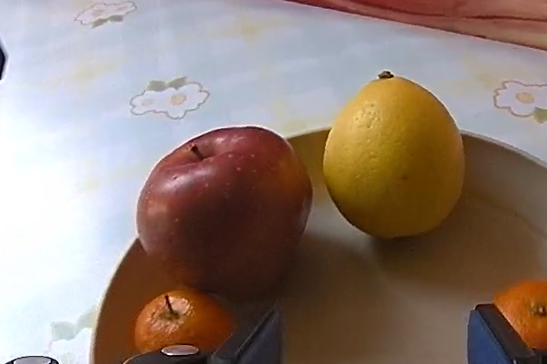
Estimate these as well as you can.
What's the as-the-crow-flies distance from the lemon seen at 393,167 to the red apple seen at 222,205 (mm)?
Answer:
63 millimetres
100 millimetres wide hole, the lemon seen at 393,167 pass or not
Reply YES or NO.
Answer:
YES
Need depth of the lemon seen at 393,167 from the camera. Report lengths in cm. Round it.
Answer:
24 centimetres
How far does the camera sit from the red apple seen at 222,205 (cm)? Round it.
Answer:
22 centimetres
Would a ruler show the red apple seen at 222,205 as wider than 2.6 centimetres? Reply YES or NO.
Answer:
YES
